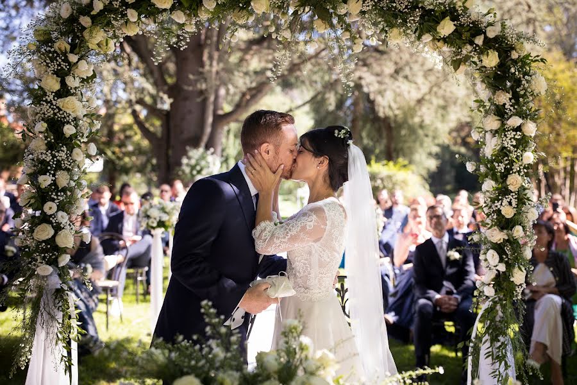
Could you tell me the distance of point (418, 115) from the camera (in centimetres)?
1980

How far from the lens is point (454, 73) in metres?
4.19

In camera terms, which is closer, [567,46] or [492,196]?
[492,196]

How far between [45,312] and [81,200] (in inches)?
33.9

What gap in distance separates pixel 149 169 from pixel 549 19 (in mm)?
19783

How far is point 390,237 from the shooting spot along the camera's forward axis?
9.34 meters

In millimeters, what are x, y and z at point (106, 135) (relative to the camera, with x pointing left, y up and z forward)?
(5583, 1762, 16891)

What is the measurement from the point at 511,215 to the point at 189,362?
2960mm

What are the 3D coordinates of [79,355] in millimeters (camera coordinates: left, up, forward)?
(2444, -1904, 6441)

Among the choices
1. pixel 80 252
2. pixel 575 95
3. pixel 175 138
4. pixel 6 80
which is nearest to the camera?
pixel 6 80

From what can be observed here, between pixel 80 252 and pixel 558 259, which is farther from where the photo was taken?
pixel 80 252

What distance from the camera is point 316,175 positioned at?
3.86m

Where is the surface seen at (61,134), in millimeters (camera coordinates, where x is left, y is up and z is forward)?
(1645, 420, 3980)

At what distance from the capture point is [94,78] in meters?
4.16

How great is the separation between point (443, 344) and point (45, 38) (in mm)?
5580

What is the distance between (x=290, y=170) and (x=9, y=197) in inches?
387

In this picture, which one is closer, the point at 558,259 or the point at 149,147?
the point at 558,259

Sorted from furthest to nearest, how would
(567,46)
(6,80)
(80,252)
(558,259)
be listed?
1. (567,46)
2. (80,252)
3. (558,259)
4. (6,80)

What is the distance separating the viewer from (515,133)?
13.5 feet

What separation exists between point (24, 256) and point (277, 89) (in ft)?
58.5

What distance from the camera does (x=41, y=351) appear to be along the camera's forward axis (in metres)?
4.05

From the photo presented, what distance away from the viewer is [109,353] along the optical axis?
76.5 inches

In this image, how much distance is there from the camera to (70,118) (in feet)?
13.1
